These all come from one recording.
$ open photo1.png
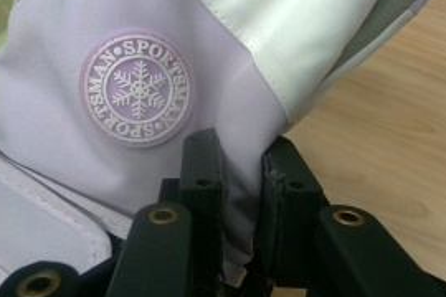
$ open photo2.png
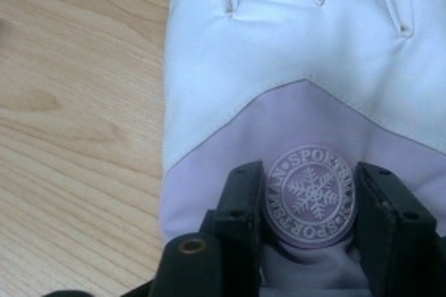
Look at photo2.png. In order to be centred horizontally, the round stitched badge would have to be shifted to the left.
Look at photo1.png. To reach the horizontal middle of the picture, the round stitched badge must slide right.
